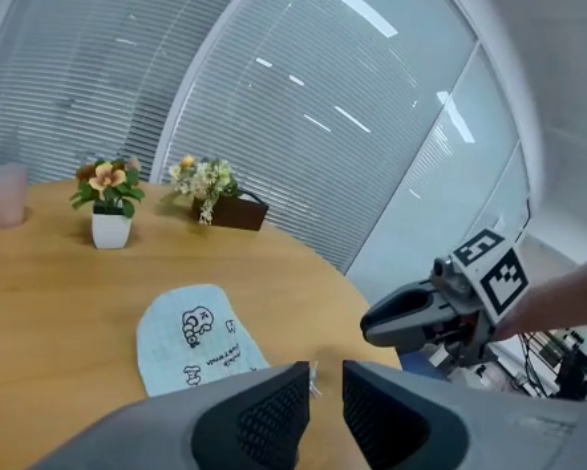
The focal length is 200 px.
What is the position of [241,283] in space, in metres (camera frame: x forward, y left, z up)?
(0.405, 0.109, -0.097)

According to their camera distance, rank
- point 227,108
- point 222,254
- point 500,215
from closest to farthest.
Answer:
point 222,254
point 227,108
point 500,215

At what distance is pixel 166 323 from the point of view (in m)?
0.193

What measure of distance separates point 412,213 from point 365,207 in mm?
391

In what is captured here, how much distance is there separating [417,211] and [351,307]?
1041 millimetres

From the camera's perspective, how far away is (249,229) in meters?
0.695

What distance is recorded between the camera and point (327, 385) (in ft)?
0.787

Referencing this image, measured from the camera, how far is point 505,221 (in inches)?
66.24

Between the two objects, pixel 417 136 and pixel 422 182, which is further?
pixel 422 182

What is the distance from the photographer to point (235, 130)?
0.784 m

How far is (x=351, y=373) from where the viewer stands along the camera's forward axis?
0.084 m

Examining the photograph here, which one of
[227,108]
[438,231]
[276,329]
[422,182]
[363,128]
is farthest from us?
[438,231]

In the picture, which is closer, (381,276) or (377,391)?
(377,391)

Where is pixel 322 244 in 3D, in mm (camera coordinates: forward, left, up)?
(1112, -157, -54)

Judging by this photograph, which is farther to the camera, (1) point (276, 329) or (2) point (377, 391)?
(1) point (276, 329)

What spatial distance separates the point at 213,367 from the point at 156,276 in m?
0.200

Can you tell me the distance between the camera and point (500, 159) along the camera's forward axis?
122.3cm

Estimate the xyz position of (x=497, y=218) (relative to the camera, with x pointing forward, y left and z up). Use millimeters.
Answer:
(1583, -2269, 289)

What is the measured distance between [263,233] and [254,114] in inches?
18.79

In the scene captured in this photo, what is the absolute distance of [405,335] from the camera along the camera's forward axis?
180 millimetres

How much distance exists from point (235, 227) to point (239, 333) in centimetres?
45.5

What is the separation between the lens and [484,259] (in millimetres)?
145

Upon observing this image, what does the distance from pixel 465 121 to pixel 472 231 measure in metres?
1.107
